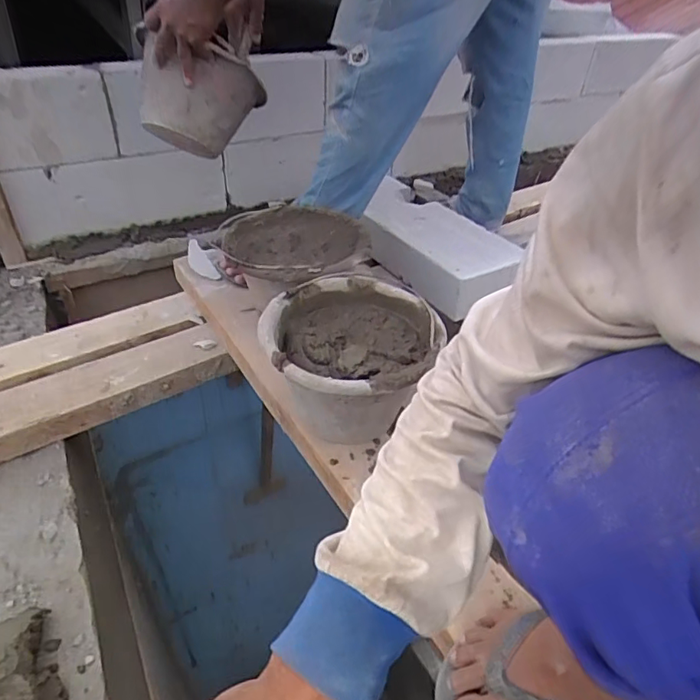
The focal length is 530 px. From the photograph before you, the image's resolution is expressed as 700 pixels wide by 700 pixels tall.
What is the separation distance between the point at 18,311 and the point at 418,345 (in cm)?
93.7

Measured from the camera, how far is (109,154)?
4.064 ft

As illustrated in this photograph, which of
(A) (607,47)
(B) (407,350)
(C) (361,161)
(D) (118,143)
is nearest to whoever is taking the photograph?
(B) (407,350)

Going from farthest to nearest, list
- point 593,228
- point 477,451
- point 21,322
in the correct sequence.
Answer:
point 21,322 > point 477,451 > point 593,228

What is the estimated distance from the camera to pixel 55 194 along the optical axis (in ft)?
4.11

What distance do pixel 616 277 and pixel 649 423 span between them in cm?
7.4

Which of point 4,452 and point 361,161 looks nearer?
point 4,452

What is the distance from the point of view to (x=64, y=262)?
1299mm

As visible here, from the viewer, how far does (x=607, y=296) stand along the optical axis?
0.25 m

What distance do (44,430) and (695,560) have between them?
905 millimetres

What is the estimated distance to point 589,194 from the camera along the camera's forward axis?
0.25 meters

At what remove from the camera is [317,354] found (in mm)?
698

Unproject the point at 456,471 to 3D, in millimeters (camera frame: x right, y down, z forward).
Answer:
(67, 76, 330)

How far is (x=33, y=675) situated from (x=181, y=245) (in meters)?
1.09

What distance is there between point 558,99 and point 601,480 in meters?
2.30

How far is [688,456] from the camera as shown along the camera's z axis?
0.626ft

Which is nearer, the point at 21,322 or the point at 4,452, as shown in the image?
the point at 4,452

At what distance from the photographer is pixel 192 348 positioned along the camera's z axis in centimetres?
97.7

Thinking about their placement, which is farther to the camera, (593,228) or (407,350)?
(407,350)

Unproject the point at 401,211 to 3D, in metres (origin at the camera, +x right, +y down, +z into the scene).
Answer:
(0.122, -0.326, 1.243)

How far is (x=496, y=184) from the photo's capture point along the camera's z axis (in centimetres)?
127.8

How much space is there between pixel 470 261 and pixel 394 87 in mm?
354

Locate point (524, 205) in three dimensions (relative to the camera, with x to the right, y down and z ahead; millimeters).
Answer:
(510, -423, 1541)
